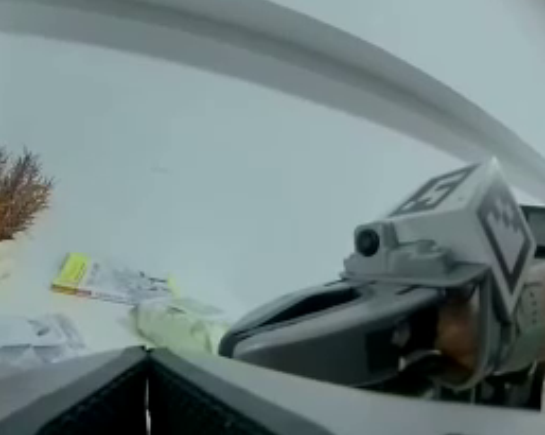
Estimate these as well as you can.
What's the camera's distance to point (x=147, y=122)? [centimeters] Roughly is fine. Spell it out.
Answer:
seventy-two centimetres
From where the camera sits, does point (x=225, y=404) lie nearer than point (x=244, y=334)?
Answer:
yes
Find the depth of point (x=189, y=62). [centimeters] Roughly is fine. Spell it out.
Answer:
seventy-five centimetres
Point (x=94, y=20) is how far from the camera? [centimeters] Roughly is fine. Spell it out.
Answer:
sixty-two centimetres
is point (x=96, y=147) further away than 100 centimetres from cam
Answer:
no
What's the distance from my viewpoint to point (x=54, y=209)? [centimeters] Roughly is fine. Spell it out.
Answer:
sixty-three centimetres
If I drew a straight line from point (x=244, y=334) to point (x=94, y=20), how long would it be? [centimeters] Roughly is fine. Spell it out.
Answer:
eighty-two centimetres
